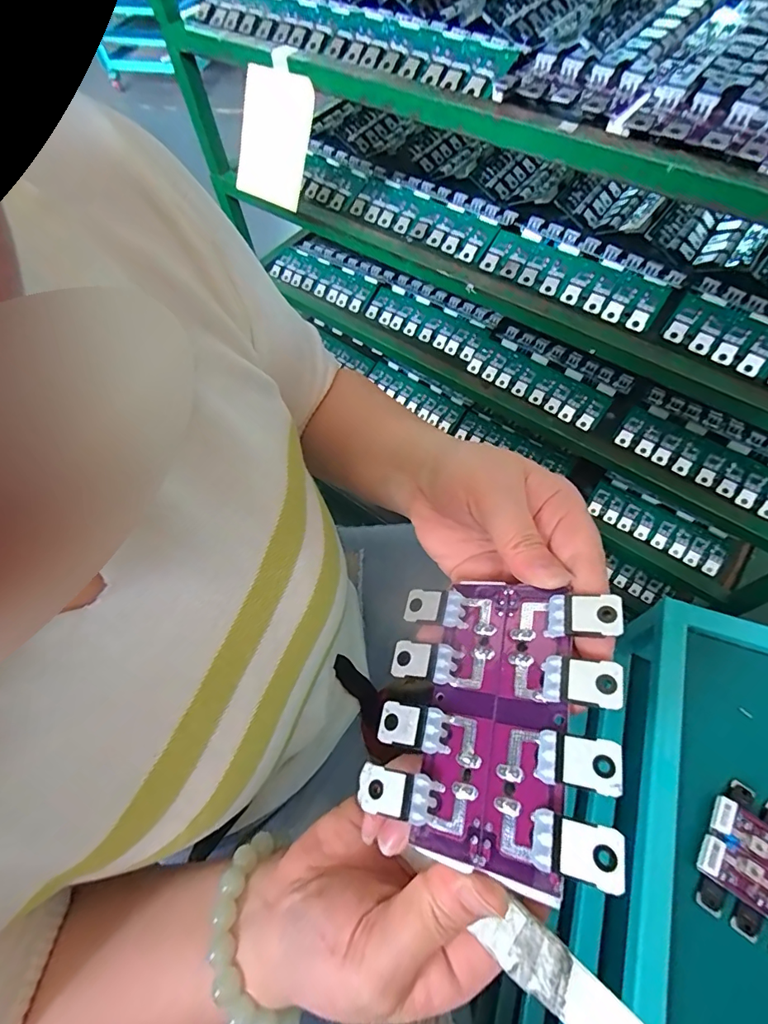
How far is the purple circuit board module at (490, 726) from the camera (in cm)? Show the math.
Endpoints: (514, 585), (516, 894)
True size: about 11.8 cm
Size in the image = sqrt((516 - 514)^2 + (894 - 585)^2) = 309 px
Focal length: about 460 px
Depth = focal length * true size / size in the image = 460 * 11.8 / 309 = 17.6 cm
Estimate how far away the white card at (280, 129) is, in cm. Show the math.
Endpoints: (284, 45), (269, 204)
True size: about 16.1 cm
Size in the image = sqrt((284 - 269)^2 + (204 - 45)^2) = 160 px
Depth = focal length * true size / size in the image = 460 * 16.1 / 160 = 46.3 cm
